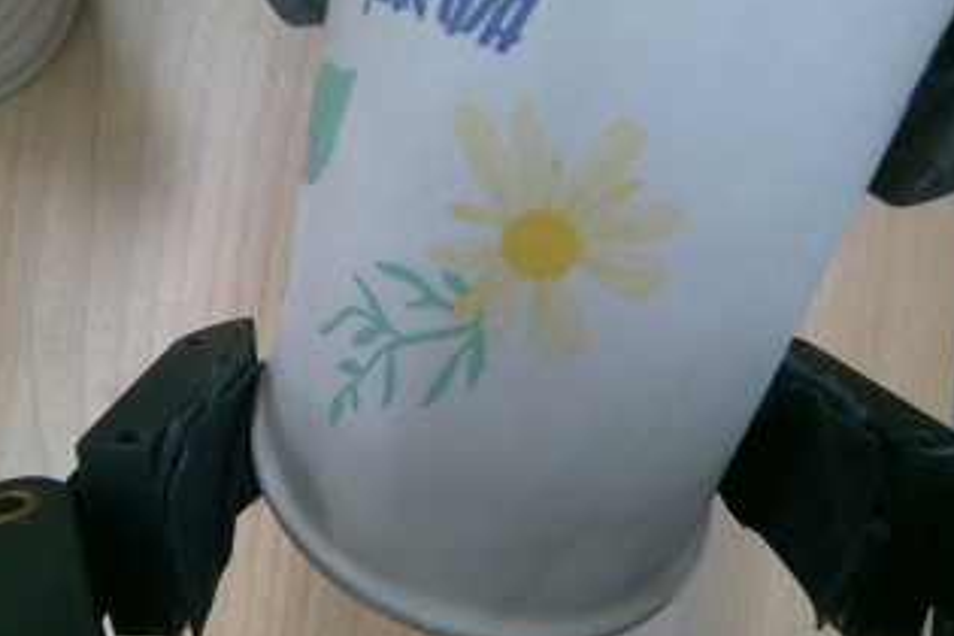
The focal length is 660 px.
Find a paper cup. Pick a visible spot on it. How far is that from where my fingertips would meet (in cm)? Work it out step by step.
Where the fingertips would meet: at (474, 398), depth ≈ 11.4 cm
Paper cup: at (595, 155), depth ≈ 4.8 cm
Ahead = object depth - fingertip depth = 4.8 - 11.4 = -6.6 cm
Right of the fingertips ≈ 0.3 cm
Down from the fingertips ≈ -2.2 cm
Distance = sqrt(ahead^2 + right^2 + down^2) = sqrt((-6.6)^2 + 0.3^2 + (-2.2)^2) = 7.0 cm
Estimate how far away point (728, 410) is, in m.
0.061
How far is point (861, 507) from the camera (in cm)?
6.9
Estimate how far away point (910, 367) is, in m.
0.190
